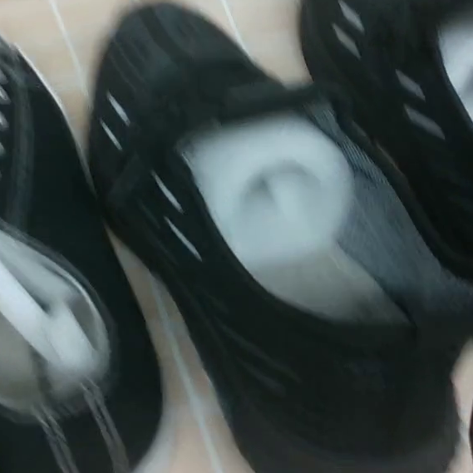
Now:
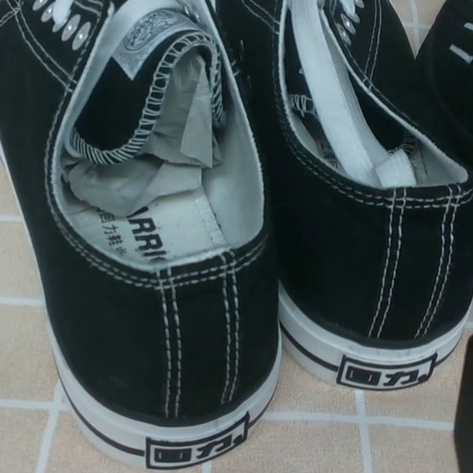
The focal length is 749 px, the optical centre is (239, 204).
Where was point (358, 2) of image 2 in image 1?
out of view
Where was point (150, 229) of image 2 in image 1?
out of view
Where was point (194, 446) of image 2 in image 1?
out of view
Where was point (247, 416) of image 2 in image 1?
out of view
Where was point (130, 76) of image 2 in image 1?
out of view
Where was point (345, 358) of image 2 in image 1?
out of view
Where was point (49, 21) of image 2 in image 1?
out of view
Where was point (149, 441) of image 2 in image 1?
out of view
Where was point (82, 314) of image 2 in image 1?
out of view
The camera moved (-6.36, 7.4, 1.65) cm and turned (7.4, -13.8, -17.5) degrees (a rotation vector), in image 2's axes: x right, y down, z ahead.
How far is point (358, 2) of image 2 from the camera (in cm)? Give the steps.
In image 1: out of view, so can't triangulate
Estimated depth: about 30.9 cm
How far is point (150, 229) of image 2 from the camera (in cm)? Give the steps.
In image 1: out of view, so can't triangulate
Estimated depth: about 25.4 cm
